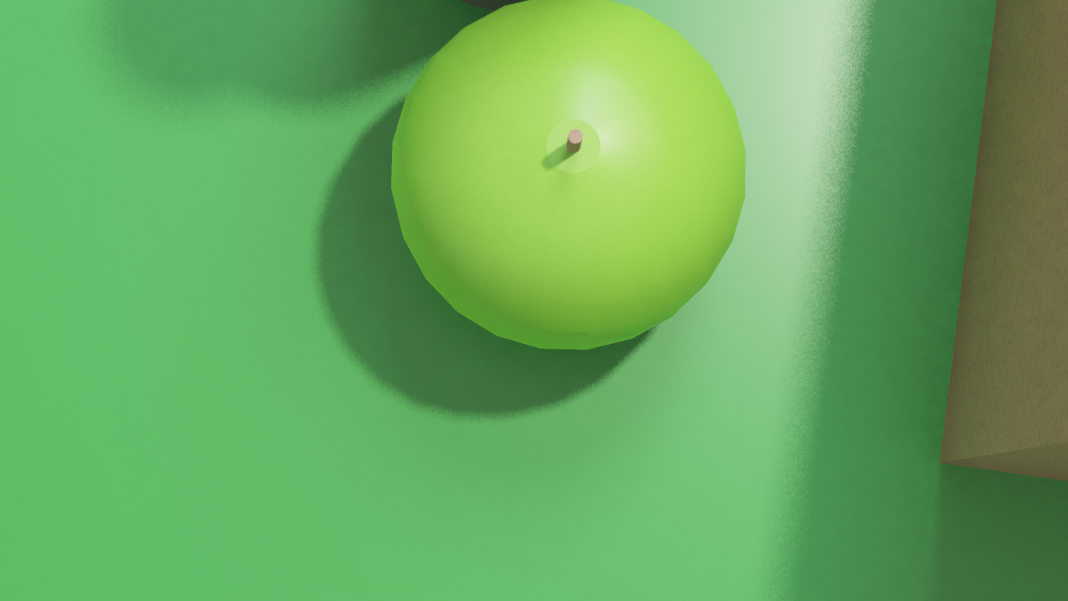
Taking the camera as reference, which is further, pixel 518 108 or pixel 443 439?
pixel 443 439

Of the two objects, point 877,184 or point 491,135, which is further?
point 877,184

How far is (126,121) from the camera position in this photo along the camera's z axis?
0.470m

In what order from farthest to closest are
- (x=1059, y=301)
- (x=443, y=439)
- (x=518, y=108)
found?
(x=443, y=439) → (x=518, y=108) → (x=1059, y=301)

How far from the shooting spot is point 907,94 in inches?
18.63

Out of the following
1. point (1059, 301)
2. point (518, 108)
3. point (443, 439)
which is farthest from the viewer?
point (443, 439)

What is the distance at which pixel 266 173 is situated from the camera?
0.470 metres

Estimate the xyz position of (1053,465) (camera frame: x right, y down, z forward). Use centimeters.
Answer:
(9.4, 3.0, 42.4)

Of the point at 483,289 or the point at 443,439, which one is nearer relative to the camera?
the point at 483,289

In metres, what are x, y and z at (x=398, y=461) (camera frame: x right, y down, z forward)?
(-0.027, 0.032, 0.464)

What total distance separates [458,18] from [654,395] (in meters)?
0.085

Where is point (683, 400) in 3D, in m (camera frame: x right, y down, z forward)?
(0.030, 0.020, 0.466)

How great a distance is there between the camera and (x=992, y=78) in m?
0.468

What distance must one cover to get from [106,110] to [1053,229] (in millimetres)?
191

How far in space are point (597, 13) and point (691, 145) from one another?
3.0 centimetres

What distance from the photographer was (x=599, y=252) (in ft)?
1.352

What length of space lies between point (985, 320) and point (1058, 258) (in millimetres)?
55

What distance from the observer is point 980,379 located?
0.436 m

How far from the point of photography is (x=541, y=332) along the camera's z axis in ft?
1.398

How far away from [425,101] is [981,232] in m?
0.114

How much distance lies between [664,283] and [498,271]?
0.030m

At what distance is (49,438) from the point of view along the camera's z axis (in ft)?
1.521

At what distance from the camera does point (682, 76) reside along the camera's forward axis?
42.0 cm
